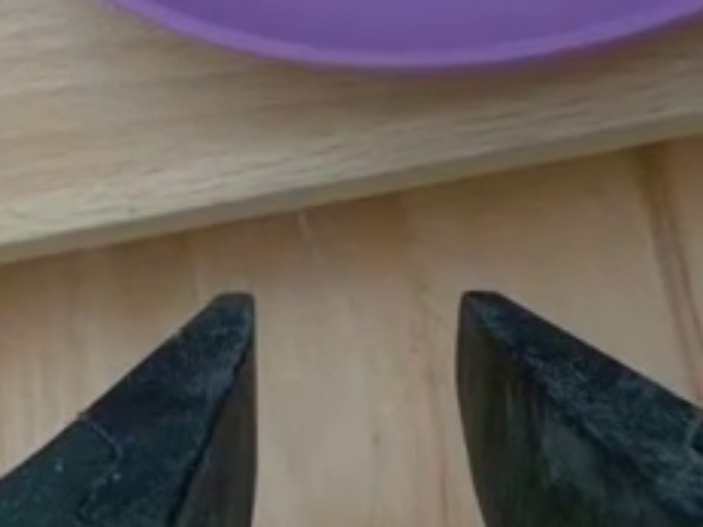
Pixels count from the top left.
Input: What's the distance to point (x=434, y=86) from the camera position, in centimeters? Roughly is fine. Digits only.
Output: 17
Input: What's the distance to point (x=286, y=346) from the camera position, in centimeters? Roughly is fine. Digits only.
Output: 20
Input: What's the distance to point (x=480, y=25) from the camera position, in centimeters? Roughly is fine. Digits only.
Output: 16
